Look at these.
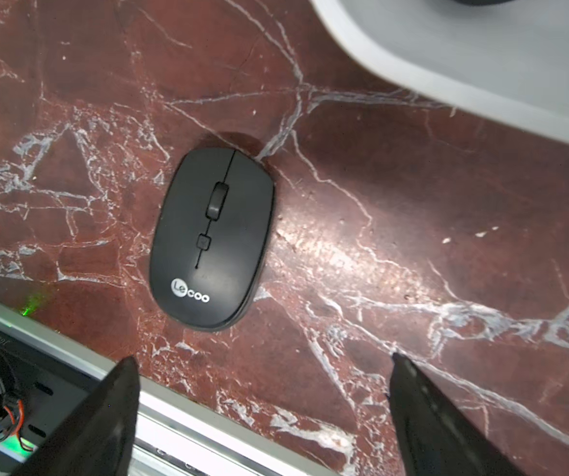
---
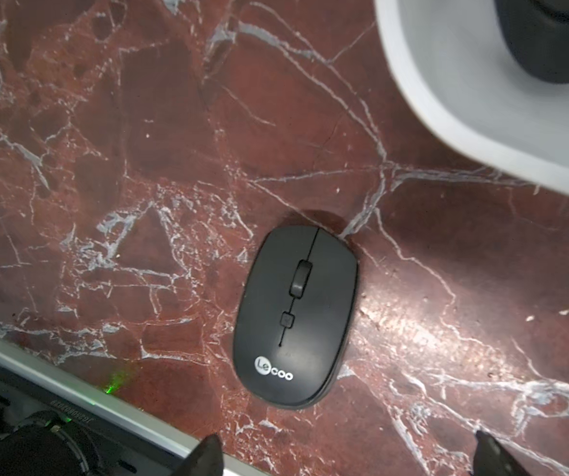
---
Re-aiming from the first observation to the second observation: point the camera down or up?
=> up
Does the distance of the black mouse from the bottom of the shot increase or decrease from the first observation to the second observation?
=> decrease
